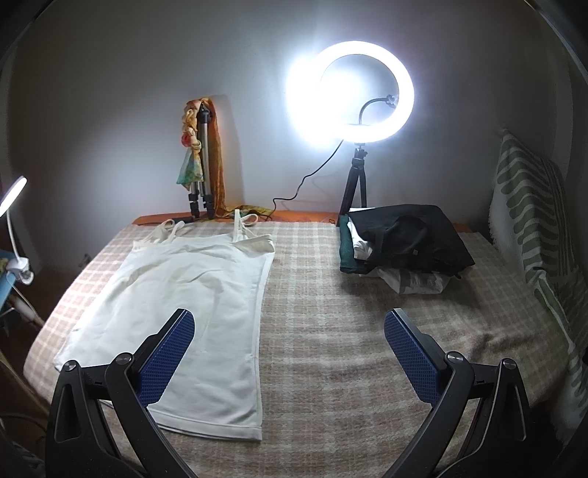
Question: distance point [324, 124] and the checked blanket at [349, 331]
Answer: The checked blanket at [349, 331] lies at a distance from point [324, 124] of about 453 millimeters.

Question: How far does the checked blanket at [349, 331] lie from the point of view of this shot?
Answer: The checked blanket at [349, 331] appears at a camera distance of 301 millimeters.

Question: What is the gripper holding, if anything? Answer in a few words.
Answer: Nothing, it is empty.

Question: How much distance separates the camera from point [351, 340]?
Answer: The distance between the lens and point [351, 340] is 288 millimeters.

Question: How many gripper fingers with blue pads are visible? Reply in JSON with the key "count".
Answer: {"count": 2}

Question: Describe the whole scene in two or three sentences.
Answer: A white strappy garment is laid out on a plaid-covered surface, with a pile of mostly dark folded cloth to its right. Behind them, a lit ring light on a black tripod stands near a plain wall, along with a folded tripod-like stand and a colourful figure beside an orange cloth. Two black gripper fingers with blue pads reach in from the bottom of the view.

